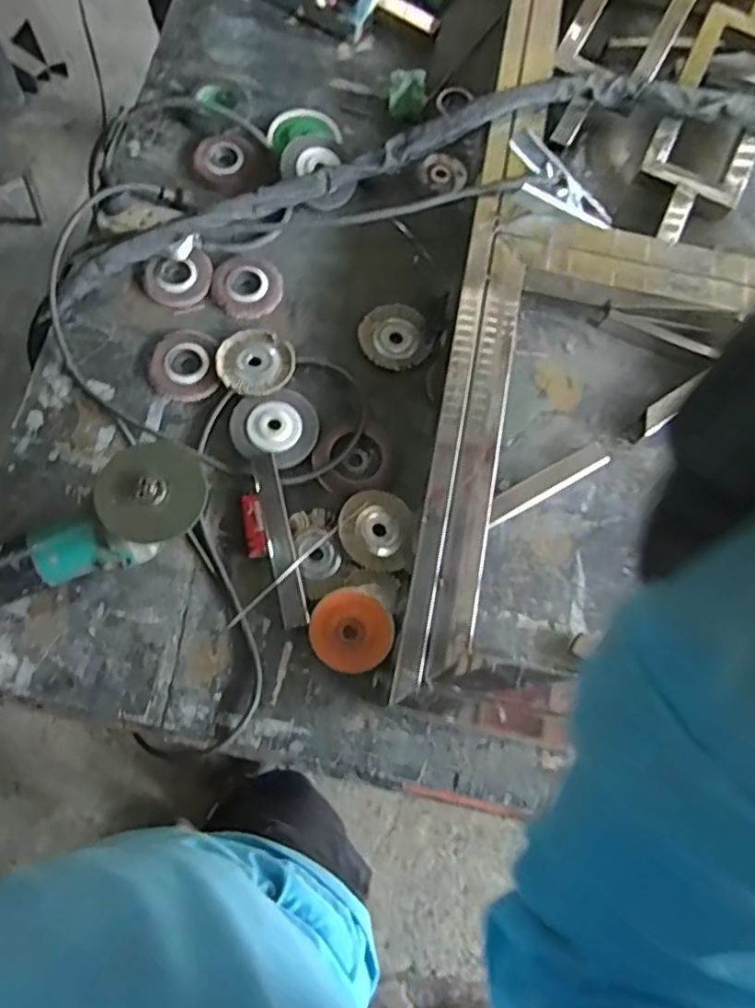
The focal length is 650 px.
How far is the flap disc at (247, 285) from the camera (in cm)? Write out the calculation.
Edge pixels: (211, 289), (284, 289)
True size ~ 9.1 cm
Apparent size = 284 - 211 = 73 px
Distance from the camera = focal length * true size / apparent size = 650 * 9.1 / 73 = 81.0 cm
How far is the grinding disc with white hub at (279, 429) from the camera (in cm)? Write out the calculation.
Edge pixels: (228, 429), (319, 429)
True size ~ 10.3 cm
Apparent size = 319 - 228 = 91 px
Distance from the camera = focal length * true size / apparent size = 650 * 10.3 / 91 = 73.6 cm
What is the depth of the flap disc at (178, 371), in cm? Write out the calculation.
Edge pixels: (148, 382), (219, 382)
True size ~ 8.4 cm
Apparent size = 219 - 148 = 71 px
Distance from the camera = focal length * true size / apparent size = 650 * 8.4 / 71 = 76.9 cm
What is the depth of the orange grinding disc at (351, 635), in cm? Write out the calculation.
Edge pixels: (351, 586), (351, 675)
True size ~ 9.1 cm
Apparent size = 675 - 586 = 89 px
Distance from the camera = focal length * true size / apparent size = 650 * 9.1 / 89 = 66.5 cm
